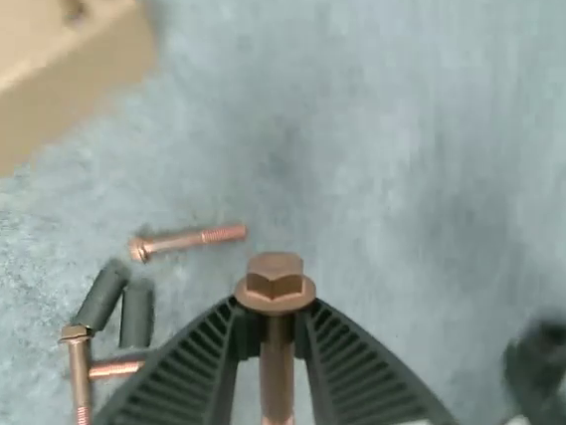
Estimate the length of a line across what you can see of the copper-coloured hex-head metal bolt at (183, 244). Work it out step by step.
Actual size ≈ 7.3 cm
Opposite edges: (129, 251), (246, 236)
Size in the image = sqrt((246 - 129)^2 + (251 - 236)^2) = 118 px
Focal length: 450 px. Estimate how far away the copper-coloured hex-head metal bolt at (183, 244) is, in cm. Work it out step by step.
Distance = focal length * actual size / size in the image = 450 * 7.3 / 118 = 27.8 cm
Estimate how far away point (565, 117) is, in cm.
35.2
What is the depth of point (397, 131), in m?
0.333
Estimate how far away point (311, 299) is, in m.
0.123
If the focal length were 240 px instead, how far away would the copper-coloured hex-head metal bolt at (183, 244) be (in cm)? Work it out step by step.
Distance = focal length * actual size / size in the image = 240 * 7.3 / 118 = 14.8 cm
